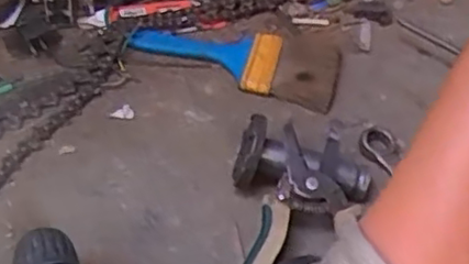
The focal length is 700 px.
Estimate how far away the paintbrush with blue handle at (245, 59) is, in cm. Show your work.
Edge pixels: (133, 32), (335, 90)
Real size ≈ 18.9 cm
Size in pixels = √((335 - 133)² + (90 - 32)²) = 210 px
Depth = focal length · real size / size in pixels = 700 · 18.9 / 210 = 63.0 cm
